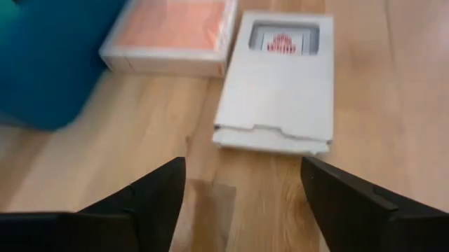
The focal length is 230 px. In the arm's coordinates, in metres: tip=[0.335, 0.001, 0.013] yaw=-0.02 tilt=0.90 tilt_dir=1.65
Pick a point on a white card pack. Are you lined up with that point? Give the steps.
White card pack: at (276, 83)
Going straight down, the gripper lands at: (248, 180)
Gap right in the picture: about 0.019 m
Gap up in the picture: about 0.049 m
Picture right, in the arm's axes = (cos(yaw), sin(yaw)) = (cos(-0.02), sin(-0.02)) = (1.000, -0.020)
Picture up, in the arm's axes = (-sin(yaw), cos(yaw)) = (0.020, 1.000)
Move = gap right * picture right + gap up * picture up = 0.019 * (1.000, -0.020) + 0.049 * (0.020, 1.000) = (0.020, 0.049) m
Goal = tip + move = (0.335, 0.001) + (0.020, 0.049) = (0.355, 0.050) m
Distance to move = sqrt(0.020^2 + 0.049^2) = 0.053 m
Lined up (within 0.02 m)? 0.053 >= 0.02, so no
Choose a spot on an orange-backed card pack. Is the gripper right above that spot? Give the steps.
Orange-backed card pack: at (168, 35)
Going straight down, the gripper lands at: (248, 180)
Gap right in the picture: about -0.051 m
Gap up in the picture: about 0.099 m
Picture right, in the arm's axes = (cos(yaw), sin(yaw)) = (cos(-0.02), sin(-0.02)) = (1.000, -0.020)
Picture up, in the arm's axes = (-sin(yaw), cos(yaw)) = (0.020, 1.000)
Move = gap right * picture right + gap up * picture up = -0.051 * (1.000, -0.020) + 0.099 * (0.020, 1.000) = (-0.049, 0.100) m
Goal = tip + move = (0.335, 0.001) + (-0.049, 0.100) = (0.286, 0.101) m
Distance to move = sqrt((-0.049)^2 + 0.100^2) = 0.111 m
Lined up (within 0.02 m)? 0.111 >= 0.02, so no
